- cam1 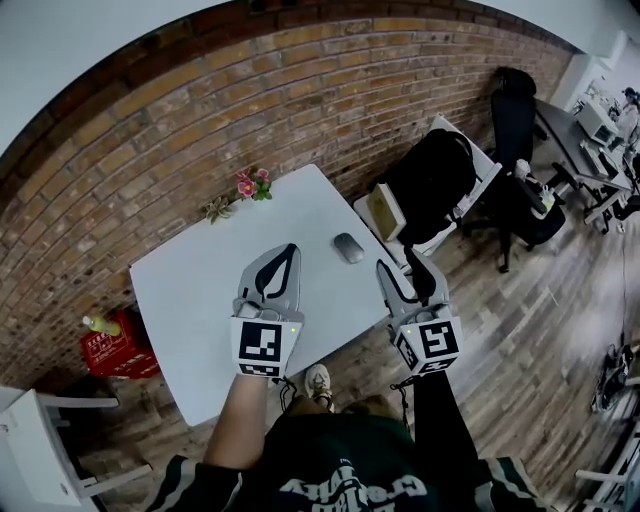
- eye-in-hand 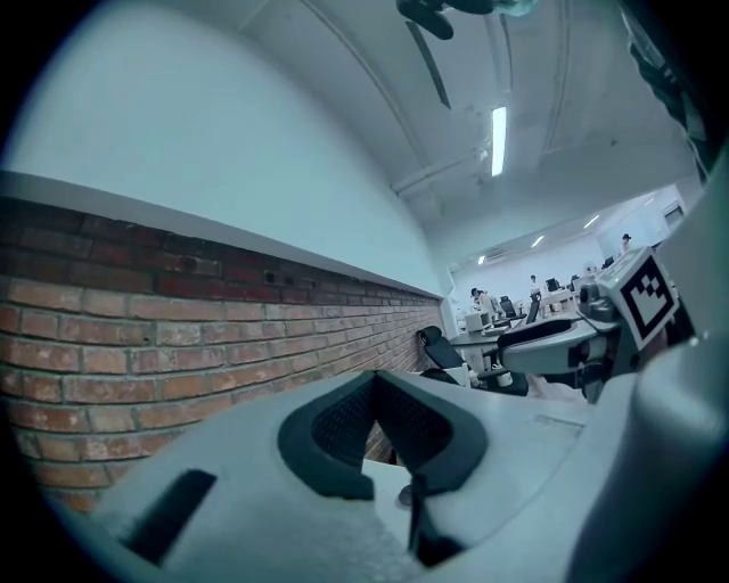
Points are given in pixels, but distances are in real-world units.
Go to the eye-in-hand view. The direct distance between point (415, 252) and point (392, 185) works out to 0.92 meters.
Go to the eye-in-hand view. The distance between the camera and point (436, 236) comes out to 3.23 meters.
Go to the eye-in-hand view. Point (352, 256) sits 0.74 meters from the camera.
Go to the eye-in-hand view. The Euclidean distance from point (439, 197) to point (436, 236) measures 0.75 meters.
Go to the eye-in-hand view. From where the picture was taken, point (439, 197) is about 2.90 meters away.
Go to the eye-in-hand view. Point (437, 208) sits 2.96 meters from the camera.
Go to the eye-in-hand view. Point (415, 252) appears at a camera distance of 1.94 meters.
